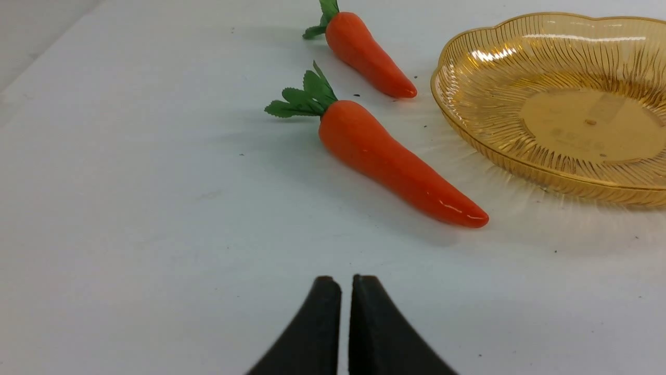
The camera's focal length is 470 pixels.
From the viewpoint of this photo, point [73, 201] is 34.8 cm away.
From the viewpoint of this photo, point [320, 353] is 7.9 cm away.
From the viewpoint of this photo, point [603, 261] is 27.0 cm away.
From the viewpoint of this photo, point [473, 236] is 29.2 cm away.
From the viewpoint of this photo, point [628, 102] is 38.1 cm away.
From the viewpoint of this photo, point [576, 302] is 25.1 cm away.
